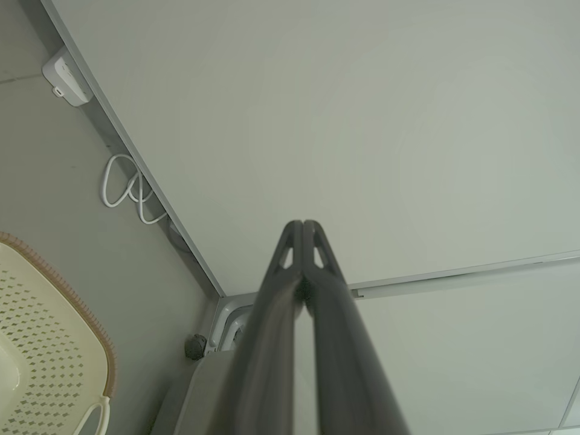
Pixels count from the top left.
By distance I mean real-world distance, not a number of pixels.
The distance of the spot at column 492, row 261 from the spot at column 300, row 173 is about 0.60 meters.
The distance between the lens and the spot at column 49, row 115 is 0.59 meters.
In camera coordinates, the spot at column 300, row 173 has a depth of 0.69 meters.
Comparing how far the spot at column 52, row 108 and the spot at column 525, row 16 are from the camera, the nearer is the spot at column 525, row 16.
